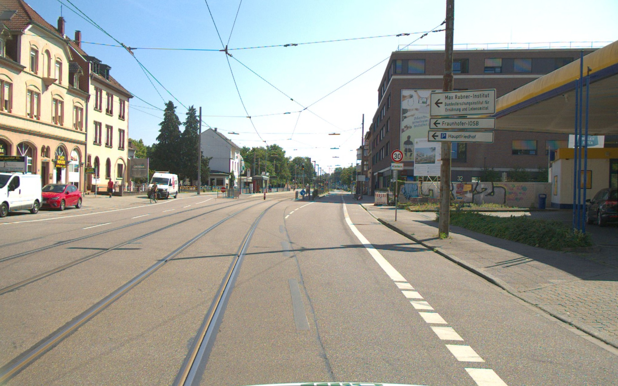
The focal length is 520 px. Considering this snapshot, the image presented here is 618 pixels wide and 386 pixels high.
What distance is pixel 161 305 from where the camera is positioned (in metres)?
6.51

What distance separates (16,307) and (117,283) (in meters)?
1.90

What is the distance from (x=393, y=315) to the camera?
642cm

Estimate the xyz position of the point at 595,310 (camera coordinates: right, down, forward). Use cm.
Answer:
(383, 156, 707)

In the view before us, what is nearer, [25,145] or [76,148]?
[25,145]

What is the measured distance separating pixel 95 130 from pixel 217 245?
149 feet

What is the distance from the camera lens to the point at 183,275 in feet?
29.0

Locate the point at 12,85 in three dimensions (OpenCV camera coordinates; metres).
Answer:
(-21.98, -7.27, 37.86)

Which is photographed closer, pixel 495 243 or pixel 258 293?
pixel 258 293

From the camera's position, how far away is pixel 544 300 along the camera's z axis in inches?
306

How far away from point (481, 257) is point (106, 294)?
328 inches

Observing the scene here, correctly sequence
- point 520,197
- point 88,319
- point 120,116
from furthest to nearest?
point 120,116, point 520,197, point 88,319

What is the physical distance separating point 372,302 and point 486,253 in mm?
6405

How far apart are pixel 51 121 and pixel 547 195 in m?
38.7

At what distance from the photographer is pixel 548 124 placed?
28793 mm

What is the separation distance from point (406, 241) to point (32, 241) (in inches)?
404

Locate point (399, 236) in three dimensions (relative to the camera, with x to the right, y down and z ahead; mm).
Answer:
(2915, 1516, 17729)

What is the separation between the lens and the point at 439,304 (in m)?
7.33

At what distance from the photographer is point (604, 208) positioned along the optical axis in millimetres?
19736

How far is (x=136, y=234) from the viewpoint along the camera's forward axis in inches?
613

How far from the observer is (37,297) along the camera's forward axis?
690 cm

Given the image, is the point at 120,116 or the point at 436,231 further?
the point at 120,116

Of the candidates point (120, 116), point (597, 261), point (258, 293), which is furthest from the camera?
point (120, 116)
